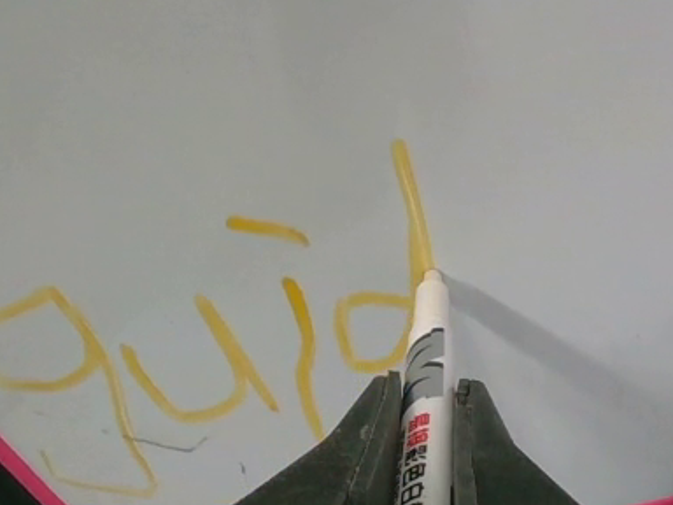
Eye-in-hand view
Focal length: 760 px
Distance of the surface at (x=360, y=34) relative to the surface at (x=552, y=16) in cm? 3.9 cm.
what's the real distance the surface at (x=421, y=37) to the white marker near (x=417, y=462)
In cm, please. 8.5 cm.
